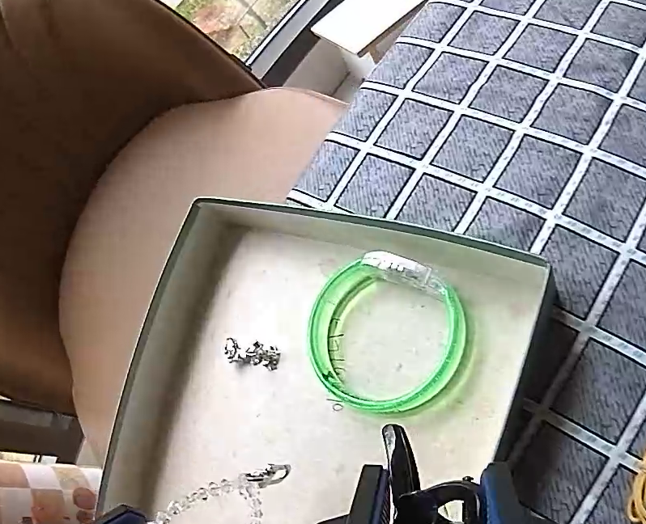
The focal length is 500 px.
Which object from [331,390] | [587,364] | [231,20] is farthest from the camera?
[231,20]

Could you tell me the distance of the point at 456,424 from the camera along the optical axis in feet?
0.678

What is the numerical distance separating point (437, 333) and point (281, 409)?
0.299ft

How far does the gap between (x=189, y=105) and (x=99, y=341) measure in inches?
12.65

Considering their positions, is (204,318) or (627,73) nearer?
(627,73)

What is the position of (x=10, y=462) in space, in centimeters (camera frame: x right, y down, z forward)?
(-54.5, 29.1, 66.7)

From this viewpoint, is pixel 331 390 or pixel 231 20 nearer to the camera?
pixel 331 390

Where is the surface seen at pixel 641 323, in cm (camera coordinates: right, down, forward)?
(13.8, 2.3, 18.4)

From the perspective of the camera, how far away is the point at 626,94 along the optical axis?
0.226 m

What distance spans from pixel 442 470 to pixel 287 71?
0.993 meters

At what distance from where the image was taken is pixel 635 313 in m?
0.187

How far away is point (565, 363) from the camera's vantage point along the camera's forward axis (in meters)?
0.195

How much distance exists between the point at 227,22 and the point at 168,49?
0.664m

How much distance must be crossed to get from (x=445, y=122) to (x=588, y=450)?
0.627ft

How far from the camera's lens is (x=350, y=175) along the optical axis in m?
0.289

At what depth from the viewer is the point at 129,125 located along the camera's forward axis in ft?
2.238

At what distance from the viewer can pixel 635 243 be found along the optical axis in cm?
19.8

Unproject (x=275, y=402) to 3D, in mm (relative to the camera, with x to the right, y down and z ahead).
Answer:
(-26, 73, 255)

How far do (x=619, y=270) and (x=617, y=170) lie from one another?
54 millimetres

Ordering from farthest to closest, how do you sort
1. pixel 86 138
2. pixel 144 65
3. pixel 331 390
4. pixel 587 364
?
pixel 86 138, pixel 144 65, pixel 331 390, pixel 587 364

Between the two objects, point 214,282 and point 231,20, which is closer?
point 214,282

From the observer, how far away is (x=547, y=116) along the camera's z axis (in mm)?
245

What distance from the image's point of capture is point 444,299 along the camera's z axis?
22.8cm
